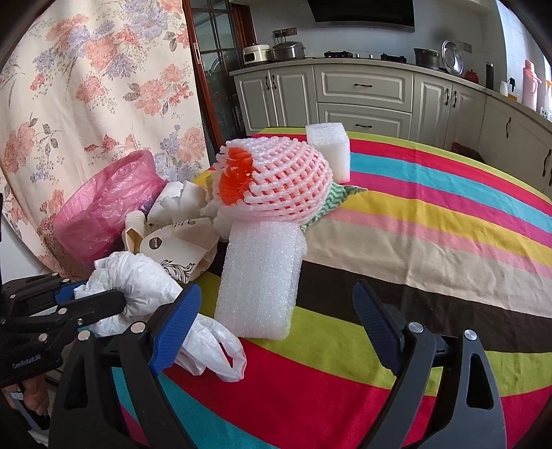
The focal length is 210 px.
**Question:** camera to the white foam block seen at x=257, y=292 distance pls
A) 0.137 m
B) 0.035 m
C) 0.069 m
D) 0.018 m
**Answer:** A)

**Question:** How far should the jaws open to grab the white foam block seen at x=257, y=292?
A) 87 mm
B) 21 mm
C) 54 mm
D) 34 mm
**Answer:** C)

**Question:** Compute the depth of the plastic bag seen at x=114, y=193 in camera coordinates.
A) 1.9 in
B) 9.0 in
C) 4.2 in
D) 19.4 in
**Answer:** B)

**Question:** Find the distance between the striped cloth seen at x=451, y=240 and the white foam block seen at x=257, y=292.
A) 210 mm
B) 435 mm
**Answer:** A)

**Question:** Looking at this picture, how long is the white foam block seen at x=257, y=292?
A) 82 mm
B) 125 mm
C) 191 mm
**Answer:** A)

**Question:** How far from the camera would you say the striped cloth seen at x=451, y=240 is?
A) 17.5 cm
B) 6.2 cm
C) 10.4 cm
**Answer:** A)

